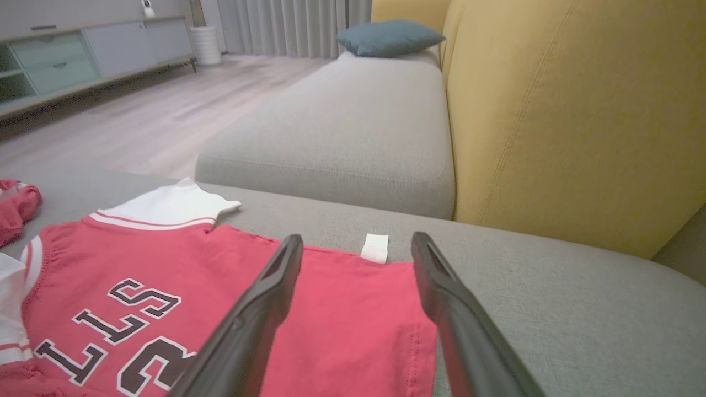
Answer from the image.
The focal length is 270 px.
Find how much deeper the surface at (217, 20) is than the blue pillow seen at (388, 35) in this image. Roughly is fine. 1.91m
Find how much deeper the surface at (65, 131) is than the surface at (122, 303) in this image. Roughly is fine. 1.31m
Find how much deeper the surface at (207, 79) is than the surface at (495, 145) in this image. Roughly is fine. 2.07m
How far back from the lens is the surface at (156, 264)? Roughly is fine. 0.26m
